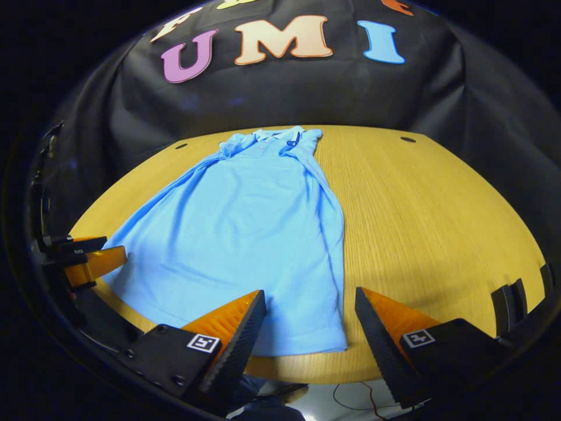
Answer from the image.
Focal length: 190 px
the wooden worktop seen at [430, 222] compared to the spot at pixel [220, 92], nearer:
The wooden worktop seen at [430, 222]
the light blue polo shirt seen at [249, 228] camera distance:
236mm
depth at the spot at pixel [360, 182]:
290mm
